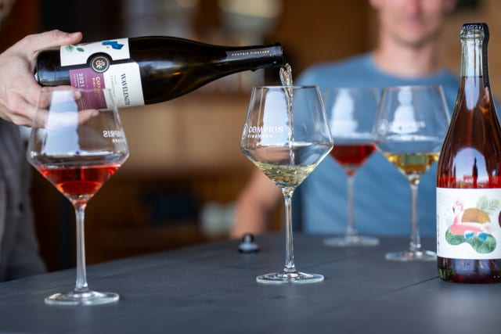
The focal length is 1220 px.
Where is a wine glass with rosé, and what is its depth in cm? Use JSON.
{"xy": [77, 163], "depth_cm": 121.8}
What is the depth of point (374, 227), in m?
2.147
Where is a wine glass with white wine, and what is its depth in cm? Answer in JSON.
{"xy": [286, 152], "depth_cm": 132.5}
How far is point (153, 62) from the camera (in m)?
1.523
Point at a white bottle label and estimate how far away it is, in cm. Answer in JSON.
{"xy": [105, 70], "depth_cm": 139.7}
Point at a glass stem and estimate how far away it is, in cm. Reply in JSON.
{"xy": [81, 250], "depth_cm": 123.2}
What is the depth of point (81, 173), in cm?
122.6
